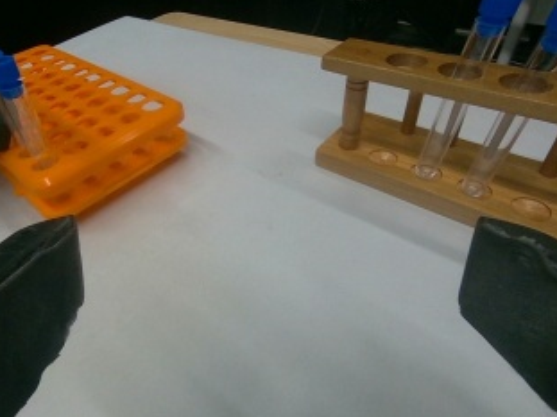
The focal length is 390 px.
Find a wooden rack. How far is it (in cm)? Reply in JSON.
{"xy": [548, 197], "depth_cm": 22.9}
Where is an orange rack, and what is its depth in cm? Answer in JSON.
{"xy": [113, 133], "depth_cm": 27.3}
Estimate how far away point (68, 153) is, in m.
0.264
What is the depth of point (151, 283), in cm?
23.3
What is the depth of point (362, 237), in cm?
24.2
